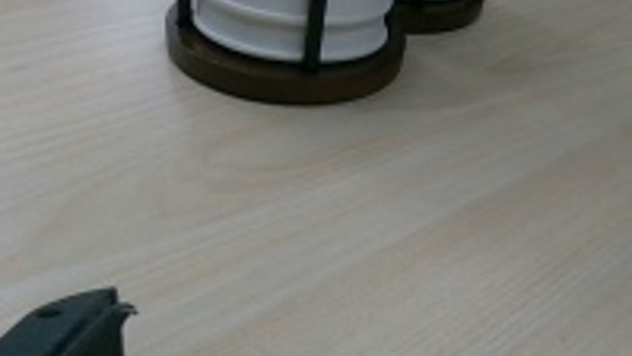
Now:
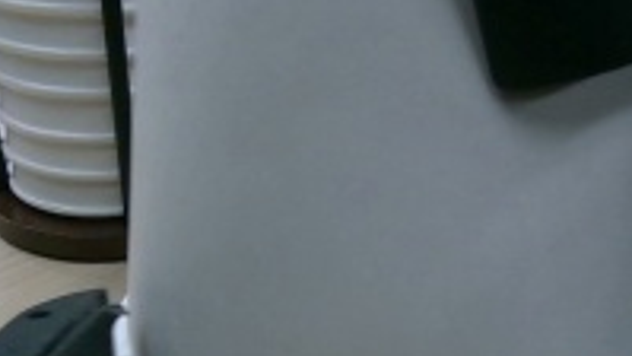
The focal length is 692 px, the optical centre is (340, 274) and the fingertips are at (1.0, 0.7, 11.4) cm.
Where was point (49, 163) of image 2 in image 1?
[238, 0]
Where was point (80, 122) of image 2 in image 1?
out of view
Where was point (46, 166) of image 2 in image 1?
[234, 3]
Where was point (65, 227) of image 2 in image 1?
[245, 65]
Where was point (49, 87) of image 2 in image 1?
out of view
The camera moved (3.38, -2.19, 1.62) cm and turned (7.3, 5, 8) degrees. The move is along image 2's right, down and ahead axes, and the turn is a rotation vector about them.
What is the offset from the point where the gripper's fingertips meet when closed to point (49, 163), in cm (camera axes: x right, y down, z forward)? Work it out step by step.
Same point in image 1: (238, 0)
Lens distortion: small
Corrected for the turn = (238, 0) rotated by (-7.3, -5, -8) degrees = (150, 114)
Disparity in x = 150 - 49 = 101 px
Pixels from centre = 150 - 340 = -190 px
Depth = (focal length * move right - pixels from centre * move ahead) / disparity = (692 * 3.38 - (-190) * 1.62) / 101 = (2338.96 - (-307.8)) / 101 = 2646.76 / 101 = 26.2 cm
Right of the camera = (x - centre x) * depth / focal length = (49 - 340) * 26.2 / 692 = -11.0 cm
Down from the camera = (y - centre y) * depth / focal length = (163 - 274) * 26.2 / 692 = -4.2 cm
From the fingertips = (right, down, depth) - fingertips = (-11.0, -4.2, 26.2) - (1.0, 0.7, 11.4) = (-12.0, -4.9, 14.8) cm
If I closed now, would that point be between the fingertips? no
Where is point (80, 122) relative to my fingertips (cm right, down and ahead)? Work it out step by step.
Same point in image 1: out of view, so can't triangulate
Depth ≈ 24.4 cm
Right of the camera = (x - centre x) * depth / focal length = (80 - 340) * 24.4 / 692 = -9.2 cm
Down from the camera = (y - centre y) * depth / focal length = (122 - 274) * 24.4 / 692 = -5.4 cm
From the fingertips = (right, down, depth) - fingertips = (-9.2, -5.4, 24.4) - (1.0, 0.7, 11.4) = (-10.2, -6.1, 13.0) cm
If I closed now, would that point be between the fingertips? no
